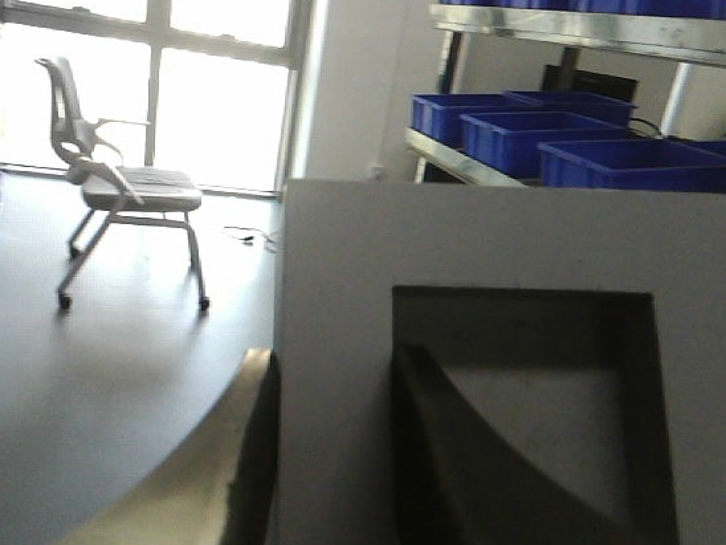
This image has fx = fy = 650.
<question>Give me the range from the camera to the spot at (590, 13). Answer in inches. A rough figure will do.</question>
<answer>72</answer>
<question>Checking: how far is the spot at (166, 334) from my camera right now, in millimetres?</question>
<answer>2342</answer>
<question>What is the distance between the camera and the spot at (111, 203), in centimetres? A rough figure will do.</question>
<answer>234</answer>
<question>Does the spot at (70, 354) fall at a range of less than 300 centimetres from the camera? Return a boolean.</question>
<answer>True</answer>
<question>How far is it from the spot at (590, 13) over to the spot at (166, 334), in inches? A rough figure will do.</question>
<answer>68</answer>
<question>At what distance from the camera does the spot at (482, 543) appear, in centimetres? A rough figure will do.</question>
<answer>7</answer>
